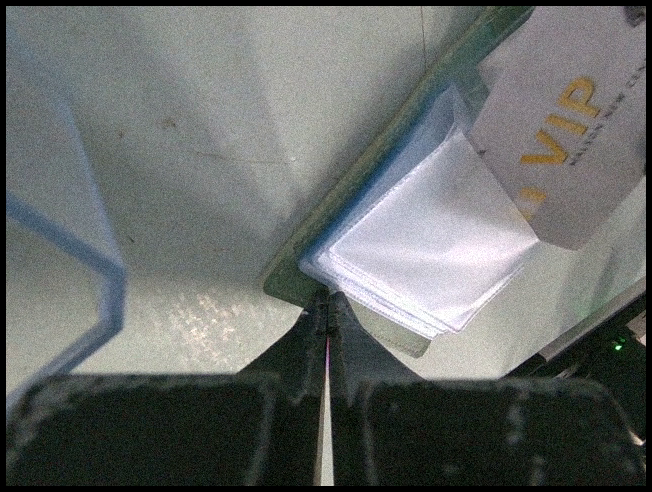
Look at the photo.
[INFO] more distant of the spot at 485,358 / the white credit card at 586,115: the spot at 485,358
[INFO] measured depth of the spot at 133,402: 3.3 cm
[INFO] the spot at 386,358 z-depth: 8.8 cm
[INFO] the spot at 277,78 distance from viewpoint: 10.1 cm
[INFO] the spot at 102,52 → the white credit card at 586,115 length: 11.9 cm
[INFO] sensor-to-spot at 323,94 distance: 10.9 cm
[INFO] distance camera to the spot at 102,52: 8.1 cm
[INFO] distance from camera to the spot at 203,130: 9.9 cm
